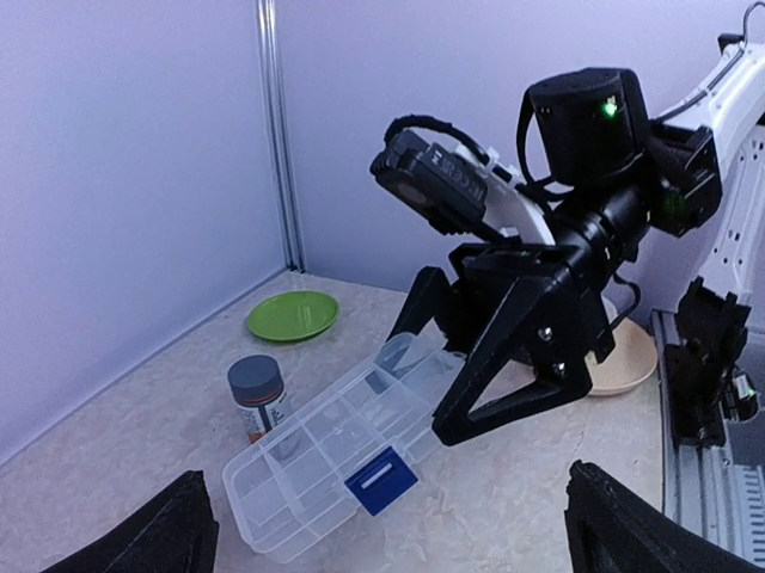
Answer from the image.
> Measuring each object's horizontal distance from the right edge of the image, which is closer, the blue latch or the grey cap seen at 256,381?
the blue latch
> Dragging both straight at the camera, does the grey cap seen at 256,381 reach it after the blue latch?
yes
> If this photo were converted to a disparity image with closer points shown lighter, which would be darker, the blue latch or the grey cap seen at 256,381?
the grey cap
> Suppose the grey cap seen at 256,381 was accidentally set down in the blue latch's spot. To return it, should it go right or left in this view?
left
